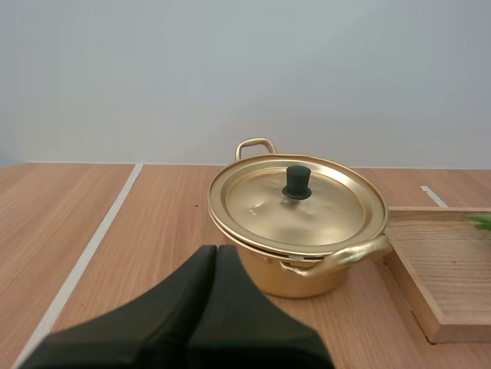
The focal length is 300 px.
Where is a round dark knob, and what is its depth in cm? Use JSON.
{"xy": [297, 190], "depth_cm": 27.7}
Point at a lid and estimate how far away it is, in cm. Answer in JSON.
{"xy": [302, 205], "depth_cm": 26.8}
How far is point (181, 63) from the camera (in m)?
0.411
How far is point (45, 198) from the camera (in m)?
0.397
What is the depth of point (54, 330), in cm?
23.9
